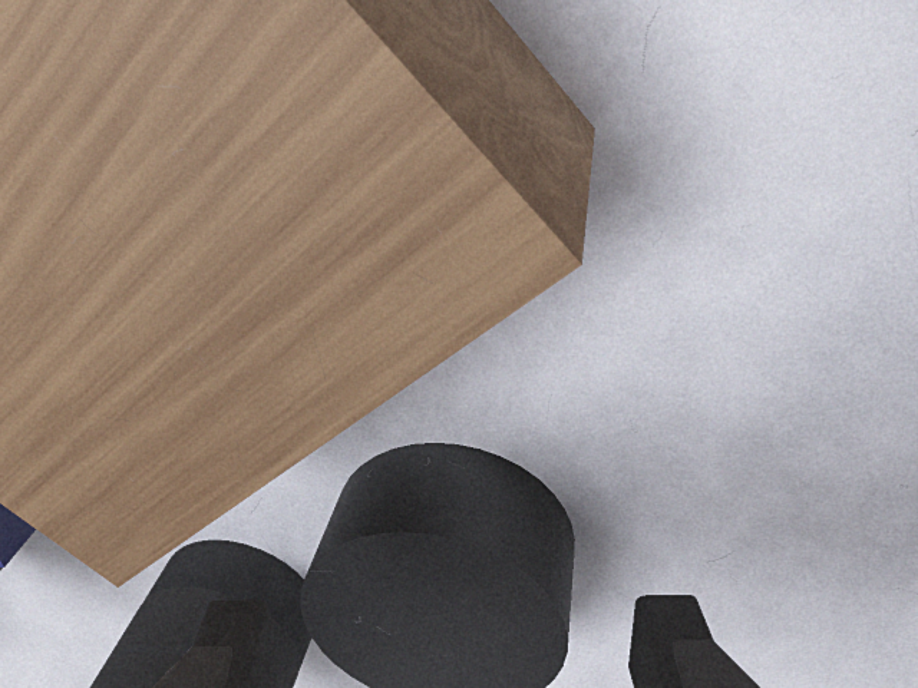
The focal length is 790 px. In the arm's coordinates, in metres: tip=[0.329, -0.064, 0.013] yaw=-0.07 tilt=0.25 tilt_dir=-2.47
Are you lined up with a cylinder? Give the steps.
Cylinder: at (443, 574)
Where the gripper would land: (495, 433)
Error right in the image ≈ -0.007 m
Error up in the image ≈ -0.015 m
Image right, in the arm's axes = (cos(yaw), sin(yaw)) = (cos(-0.07), sin(-0.07)) = (0.998, -0.070)
Image up, in the arm's axes = (-sin(yaw), cos(yaw)) = (0.070, 0.998)
Move = error right × image right + error up × image up = -0.007 × (0.998, -0.070) + (-0.015) × (0.070, 0.998) = (-0.008, -0.014) m
Target = tip + move = (0.329, -0.064) + (-0.008, -0.014) = (0.321, -0.078) m
Length of the move = √((-0.008)² + (-0.014)²) = 0.016 m
Lined up (within 0.02 m)? 0.016 < 0.02, so yes
